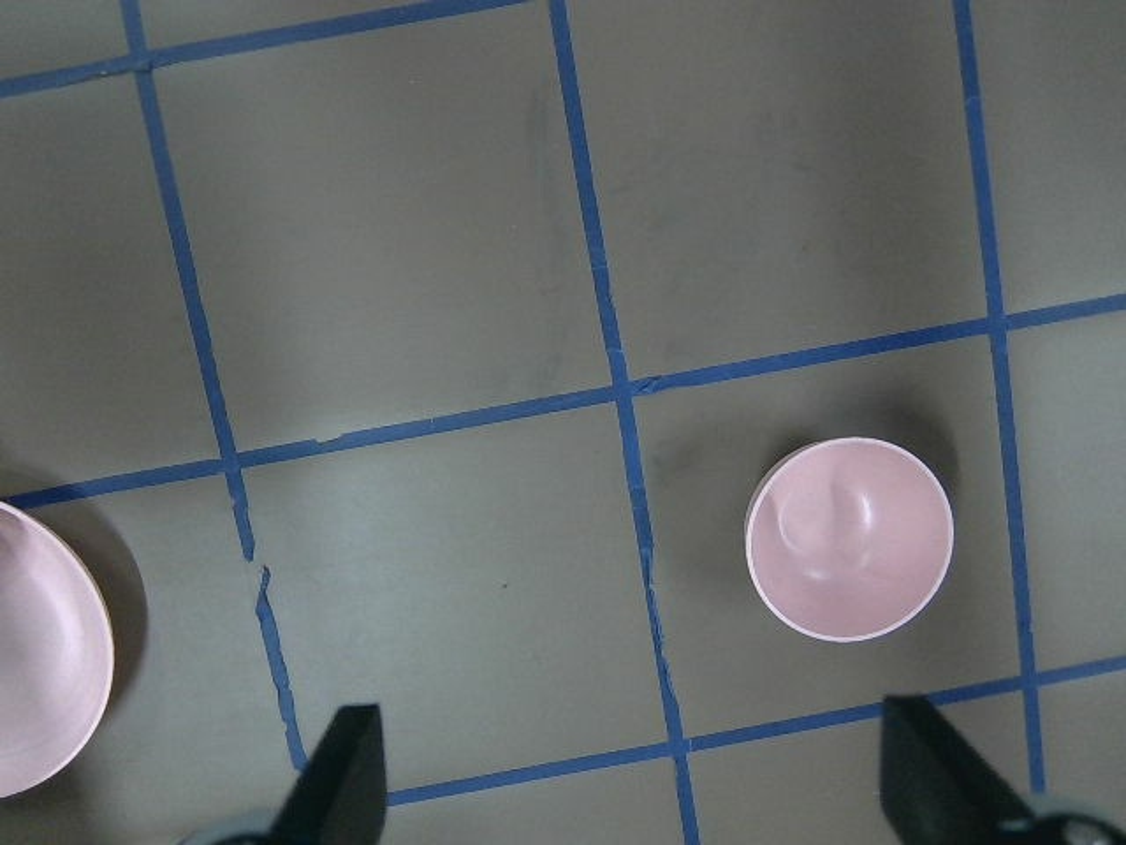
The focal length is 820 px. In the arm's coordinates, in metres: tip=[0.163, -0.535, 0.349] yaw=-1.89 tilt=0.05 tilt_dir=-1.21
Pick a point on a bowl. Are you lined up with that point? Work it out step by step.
Bowl: at (850, 520)
Going straight down, the gripper lands at: (569, 477)
Offset right in the picture ≈ 0.178 m
Offset up in the picture ≈ -0.033 m
Picture right, in the arm's axes = (cos(yaw), sin(yaw)) = (cos(-1.89), sin(-1.89)) = (-0.314, -0.949)
Picture up, in the arm's axes = (-sin(yaw), cos(yaw)) = (0.949, -0.314)
Move = offset right × picture right + offset up × picture up = 0.178 × (-0.314, -0.949) + (-0.033) × (0.949, -0.314) = (-0.087, -0.159) m
Target = tip + move = (0.163, -0.535) + (-0.087, -0.159) = (0.076, -0.694) m
Length of the move = √((-0.087)² + (-0.159)²) = 0.181 m
Lined up (within 0.02 m)? 0.181 ≥ 0.02, so no
